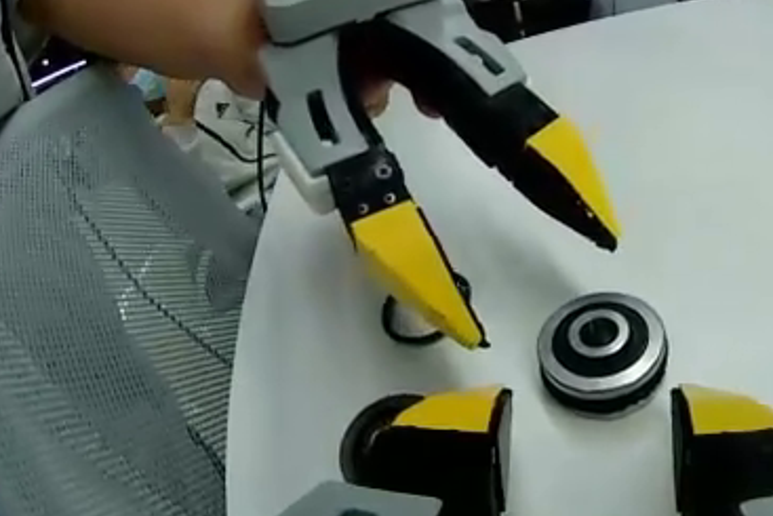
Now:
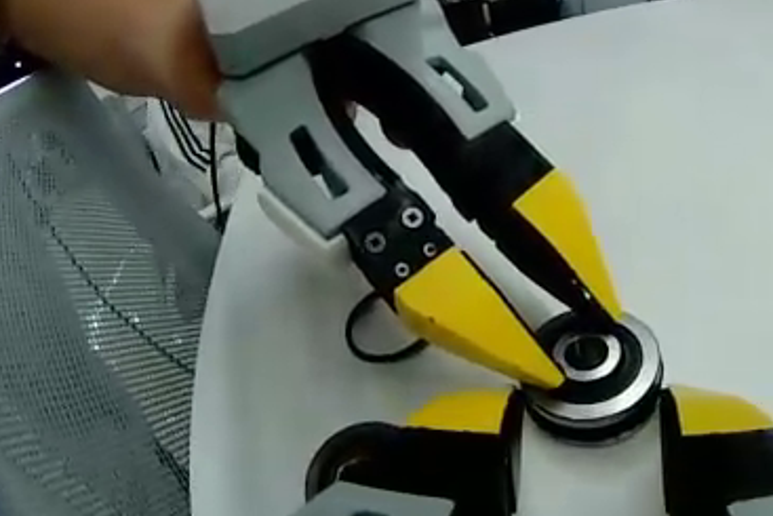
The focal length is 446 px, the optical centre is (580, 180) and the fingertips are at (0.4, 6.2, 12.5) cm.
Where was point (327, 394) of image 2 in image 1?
[362, 373]
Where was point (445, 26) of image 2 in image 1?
[465, 13]
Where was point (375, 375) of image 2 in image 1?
[409, 356]
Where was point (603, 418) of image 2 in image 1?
[609, 390]
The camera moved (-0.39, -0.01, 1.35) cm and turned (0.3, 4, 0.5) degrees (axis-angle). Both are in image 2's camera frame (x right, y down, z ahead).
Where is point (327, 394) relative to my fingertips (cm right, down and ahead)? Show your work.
In image 1: (362, 373)
Lens distortion: too large to triangulate
Estimated depth: about 13.4 cm
Right of the camera: about -9.5 cm
Down from the camera: about 8.1 cm
From the fingertips = (right, down, depth) - fingertips = (-9.5, 8.1, 13.4) - (0.4, 6.2, 12.5) = (-9.9, 1.9, 0.9) cm
Would the fingertips close on that exact spot? no
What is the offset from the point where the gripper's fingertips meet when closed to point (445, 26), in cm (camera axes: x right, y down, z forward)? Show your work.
In image 1: (465, 13)
Lens distortion: too large to triangulate
Estimated depth: about 14.3 cm
Right of the camera: about -4.7 cm
Down from the camera: about -5.3 cm
From the fingertips = (right, down, depth) - fingertips = (-4.7, -5.3, 14.3) - (0.4, 6.2, 12.5) = (-5.1, -11.5, 1.8) cm
Would the fingertips close on that exact spot? no
